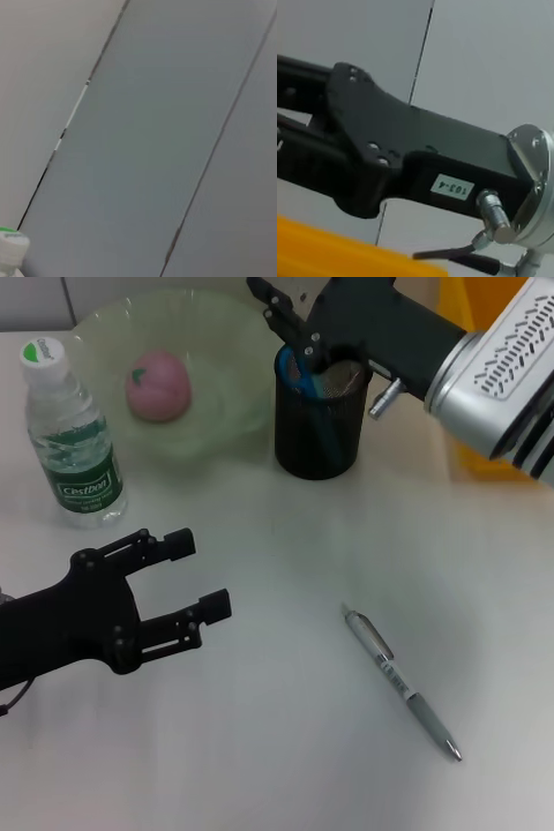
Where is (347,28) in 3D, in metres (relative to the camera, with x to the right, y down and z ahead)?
(-0.066, -0.107, 0.761)

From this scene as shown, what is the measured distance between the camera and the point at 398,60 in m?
0.871

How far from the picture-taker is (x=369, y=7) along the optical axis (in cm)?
79.1

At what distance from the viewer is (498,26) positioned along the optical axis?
883 millimetres

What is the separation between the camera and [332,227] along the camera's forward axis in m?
0.821

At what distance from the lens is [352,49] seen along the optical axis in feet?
2.553

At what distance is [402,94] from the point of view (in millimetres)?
896

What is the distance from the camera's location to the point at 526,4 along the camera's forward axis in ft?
2.865

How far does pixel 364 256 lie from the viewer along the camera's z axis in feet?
1.958

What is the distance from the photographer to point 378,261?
0.591 m

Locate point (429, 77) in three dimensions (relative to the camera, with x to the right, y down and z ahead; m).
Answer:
(0.016, -0.071, 0.909)
